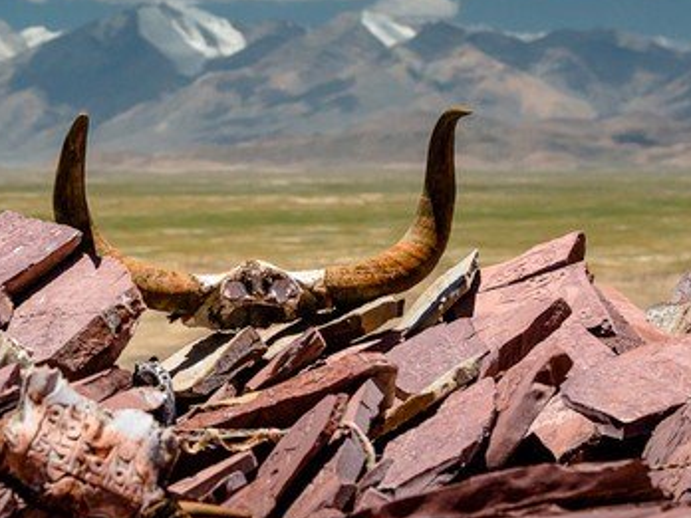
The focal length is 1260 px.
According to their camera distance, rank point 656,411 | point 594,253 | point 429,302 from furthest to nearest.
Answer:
point 594,253, point 429,302, point 656,411

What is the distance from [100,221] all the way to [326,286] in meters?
66.4

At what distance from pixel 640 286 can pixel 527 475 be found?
2916 cm

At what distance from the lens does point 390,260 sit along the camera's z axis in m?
6.79

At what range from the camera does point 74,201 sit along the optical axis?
22.1ft

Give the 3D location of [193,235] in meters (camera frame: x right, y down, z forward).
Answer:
(-7.37, -1.15, 60.42)

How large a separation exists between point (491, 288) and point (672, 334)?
1131mm

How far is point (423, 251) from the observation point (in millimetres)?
6924

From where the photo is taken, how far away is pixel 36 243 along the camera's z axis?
6790 mm

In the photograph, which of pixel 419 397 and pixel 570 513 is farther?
pixel 419 397

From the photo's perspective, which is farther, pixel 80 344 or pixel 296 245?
pixel 296 245

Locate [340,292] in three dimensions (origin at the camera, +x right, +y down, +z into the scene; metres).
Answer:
(-0.03, 0.18, 6.76)

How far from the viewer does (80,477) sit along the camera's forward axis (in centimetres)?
420

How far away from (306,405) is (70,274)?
178 centimetres

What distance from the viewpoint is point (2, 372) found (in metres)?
5.17

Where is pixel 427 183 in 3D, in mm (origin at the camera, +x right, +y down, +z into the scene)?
(435, -406, 6827)

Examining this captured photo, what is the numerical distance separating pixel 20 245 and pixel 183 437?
6.54 ft

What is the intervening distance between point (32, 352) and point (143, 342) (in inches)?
567

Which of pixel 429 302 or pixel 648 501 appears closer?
pixel 648 501

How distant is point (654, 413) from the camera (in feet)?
17.0

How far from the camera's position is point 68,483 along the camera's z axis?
4.18 m

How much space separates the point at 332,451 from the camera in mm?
5336

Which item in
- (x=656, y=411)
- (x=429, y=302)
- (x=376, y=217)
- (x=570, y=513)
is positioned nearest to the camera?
(x=570, y=513)
